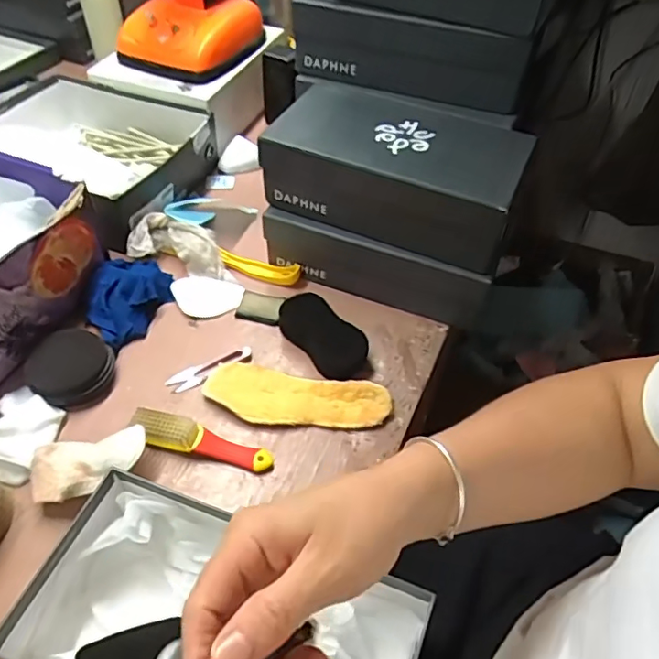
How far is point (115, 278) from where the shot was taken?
27.89 inches

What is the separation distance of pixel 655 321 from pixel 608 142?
15.28 inches

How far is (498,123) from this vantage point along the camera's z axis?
701 millimetres

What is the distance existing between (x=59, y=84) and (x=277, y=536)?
3.028 ft

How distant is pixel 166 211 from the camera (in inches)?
30.48

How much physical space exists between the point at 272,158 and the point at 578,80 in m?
0.687

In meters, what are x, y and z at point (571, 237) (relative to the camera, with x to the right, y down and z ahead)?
(0.535, -0.203, 1.238)

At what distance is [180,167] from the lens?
0.893m

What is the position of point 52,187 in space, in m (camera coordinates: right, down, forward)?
(-0.328, -0.168, 0.663)

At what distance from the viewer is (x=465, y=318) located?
702 mm

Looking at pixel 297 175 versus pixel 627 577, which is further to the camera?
pixel 297 175

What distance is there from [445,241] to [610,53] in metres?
0.607

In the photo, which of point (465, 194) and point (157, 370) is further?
point (157, 370)

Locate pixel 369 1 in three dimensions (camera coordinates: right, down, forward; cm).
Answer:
(4.9, -40.1, 68.5)

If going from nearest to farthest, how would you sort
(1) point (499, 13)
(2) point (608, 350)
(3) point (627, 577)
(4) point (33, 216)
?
(3) point (627, 577)
(1) point (499, 13)
(4) point (33, 216)
(2) point (608, 350)

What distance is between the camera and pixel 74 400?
2.049ft

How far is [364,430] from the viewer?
62.0cm

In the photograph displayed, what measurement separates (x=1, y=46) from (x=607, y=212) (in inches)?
51.60

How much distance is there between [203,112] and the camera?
86.4 cm

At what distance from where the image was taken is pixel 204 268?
2.495 feet

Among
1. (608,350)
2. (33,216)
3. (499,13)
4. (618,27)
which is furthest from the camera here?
(608,350)

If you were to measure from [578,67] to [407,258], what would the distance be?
62.1 cm

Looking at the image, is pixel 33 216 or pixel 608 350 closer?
pixel 33 216
